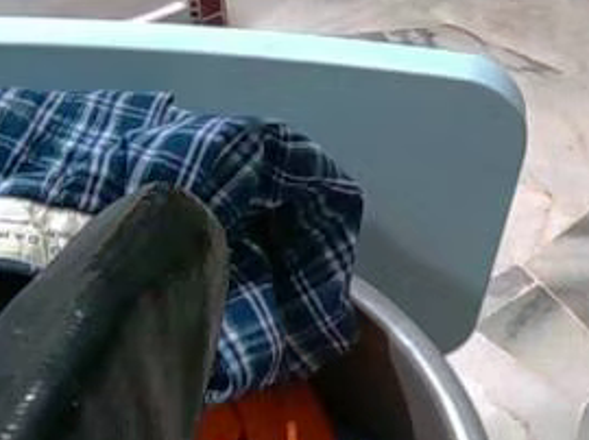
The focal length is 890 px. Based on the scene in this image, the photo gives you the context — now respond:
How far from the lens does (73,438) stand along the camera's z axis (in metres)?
0.067

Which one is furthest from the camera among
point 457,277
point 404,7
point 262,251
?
point 404,7

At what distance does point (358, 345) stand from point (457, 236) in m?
0.102

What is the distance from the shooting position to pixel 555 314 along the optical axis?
3.594 feet

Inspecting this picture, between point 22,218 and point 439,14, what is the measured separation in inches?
55.08

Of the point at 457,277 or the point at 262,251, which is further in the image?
the point at 457,277

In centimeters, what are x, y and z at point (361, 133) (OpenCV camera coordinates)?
(3.3, -4.2, 43.2)

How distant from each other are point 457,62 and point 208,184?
0.169 meters

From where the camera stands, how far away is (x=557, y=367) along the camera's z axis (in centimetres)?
104.1

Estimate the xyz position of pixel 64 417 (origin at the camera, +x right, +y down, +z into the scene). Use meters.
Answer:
(-0.016, 0.014, 0.066)

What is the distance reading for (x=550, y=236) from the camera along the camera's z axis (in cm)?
119.3

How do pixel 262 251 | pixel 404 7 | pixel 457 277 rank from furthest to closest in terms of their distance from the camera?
pixel 404 7, pixel 457 277, pixel 262 251

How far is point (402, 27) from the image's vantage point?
1.560 metres

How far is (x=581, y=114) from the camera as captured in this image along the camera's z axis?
1369 mm

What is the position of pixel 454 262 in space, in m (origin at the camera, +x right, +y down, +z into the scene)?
(0.084, 0.023, 0.456)

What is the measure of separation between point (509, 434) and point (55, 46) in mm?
725

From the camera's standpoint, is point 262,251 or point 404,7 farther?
point 404,7

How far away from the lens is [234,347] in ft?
1.010

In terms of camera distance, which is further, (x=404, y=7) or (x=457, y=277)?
(x=404, y=7)

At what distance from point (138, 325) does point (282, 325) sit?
0.250 m

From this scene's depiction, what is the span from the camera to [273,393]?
345 mm

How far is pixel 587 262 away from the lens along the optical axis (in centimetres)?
115.4

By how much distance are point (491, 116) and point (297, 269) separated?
0.139 meters
